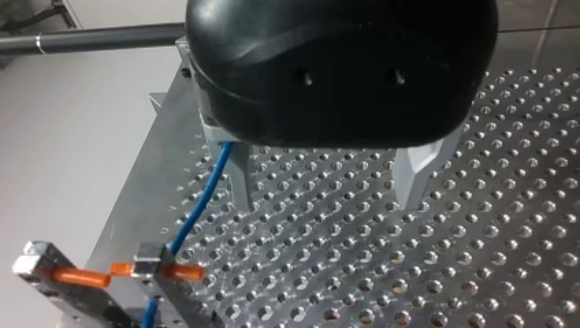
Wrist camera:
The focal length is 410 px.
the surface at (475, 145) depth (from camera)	32.2 centimetres.
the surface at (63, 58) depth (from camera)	185.8 centimetres.
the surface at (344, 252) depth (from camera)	27.6 centimetres.
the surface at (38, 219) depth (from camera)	124.9 centimetres.
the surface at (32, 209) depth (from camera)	128.0 centimetres.
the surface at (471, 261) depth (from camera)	25.9 centimetres.
